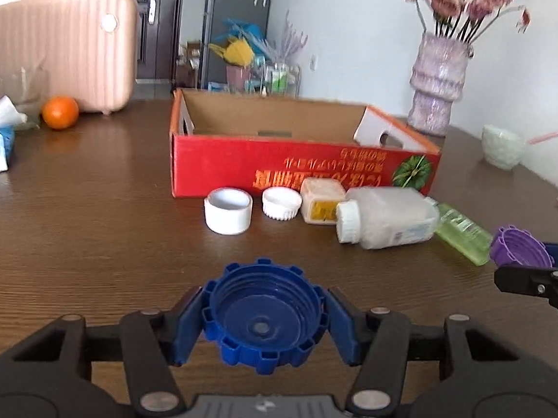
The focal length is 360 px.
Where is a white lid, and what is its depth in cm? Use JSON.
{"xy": [282, 204], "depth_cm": 37.2}
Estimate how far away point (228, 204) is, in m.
0.354
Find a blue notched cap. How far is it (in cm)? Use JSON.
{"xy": [262, 319], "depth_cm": 14.1}
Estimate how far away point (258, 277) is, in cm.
15.2
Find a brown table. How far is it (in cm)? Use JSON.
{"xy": [74, 241], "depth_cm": 28.9}
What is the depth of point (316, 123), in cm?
60.4
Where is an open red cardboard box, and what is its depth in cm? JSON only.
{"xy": [303, 169], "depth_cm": 39.0}
